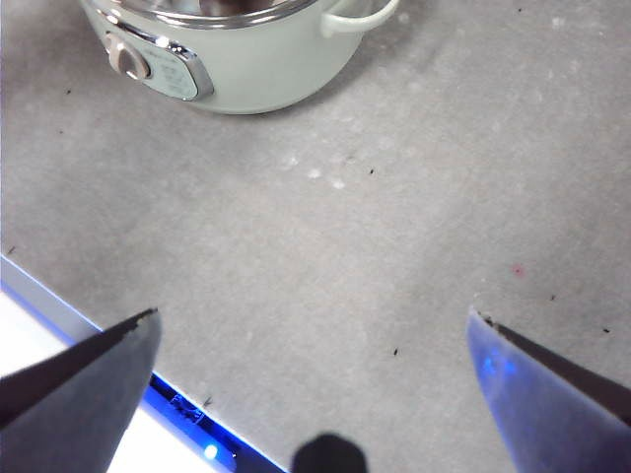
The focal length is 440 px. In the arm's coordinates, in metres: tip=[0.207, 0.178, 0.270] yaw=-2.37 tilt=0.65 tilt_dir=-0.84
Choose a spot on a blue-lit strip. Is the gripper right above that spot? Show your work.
Blue-lit strip: pixel (188, 415)
Spot straight below the gripper: (309, 348)
Error right in the picture: about -0.020 m
Error up in the picture: about -0.019 m
Picture right, in the arm's axes = (cos(yaw), sin(yaw)) = (cos(-2.37), sin(-2.37)) = (-0.717, -0.697)
Picture up, in the arm's axes = (-sin(yaw), cos(yaw)) = (0.697, -0.717)
Move = error right * picture right + error up * picture up = -0.020 * (-0.717, -0.697) + (-0.019) * (0.697, -0.717) = (0.001, 0.028) m
New position = tip + move = (0.207, 0.178) + (0.001, 0.028) = (0.208, 0.206) m
Length of the move = sqrt(0.001^2 + 0.028^2) = 0.028 m
Lined up (within 0.02 m)? 0.028 >= 0.02, so no
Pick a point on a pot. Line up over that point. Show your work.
Pot: pixel (257, 69)
Spot straight below the gripper: (309, 348)
Error right in the picture: about -0.047 m
Error up in the picture: about 0.210 m
Picture right, in the arm's axes = (cos(yaw), sin(yaw)) = (cos(-2.37), sin(-2.37)) = (-0.717, -0.697)
Picture up, in the arm's axes = (-sin(yaw), cos(yaw)) = (0.697, -0.717)
Move = error right * picture right + error up * picture up = -0.047 * (-0.717, -0.697) + 0.210 * (0.697, -0.717) = (0.180, -0.118) m
New position = tip + move = (0.207, 0.178) + (0.180, -0.118) = (0.387, 0.060) m
Length of the move = sqrt(0.180^2 + (-0.118)^2) = 0.215 m
Lined up before the move (within 0.02 m)? 0.215 >= 0.02, so no
